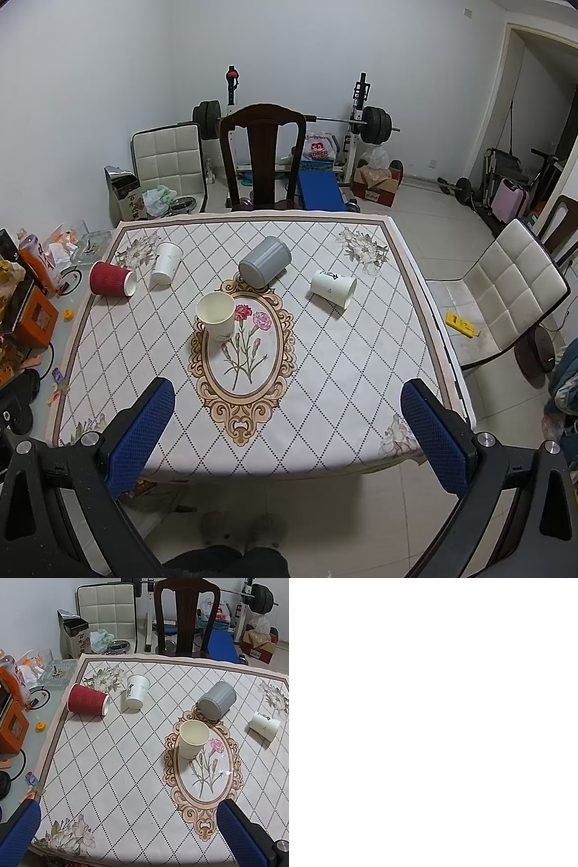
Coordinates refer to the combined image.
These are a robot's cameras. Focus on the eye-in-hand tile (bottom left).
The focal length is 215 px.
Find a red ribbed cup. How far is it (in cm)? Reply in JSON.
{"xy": [87, 704], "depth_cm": 59.6}
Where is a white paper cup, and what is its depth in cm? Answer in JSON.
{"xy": [136, 692], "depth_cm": 61.5}
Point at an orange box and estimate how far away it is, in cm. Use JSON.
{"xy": [3, 728], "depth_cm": 50.1}
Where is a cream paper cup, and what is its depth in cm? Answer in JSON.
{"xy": [192, 739], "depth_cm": 48.4}
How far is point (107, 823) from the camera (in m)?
0.461
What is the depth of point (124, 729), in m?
0.607
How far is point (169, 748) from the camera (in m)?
0.566
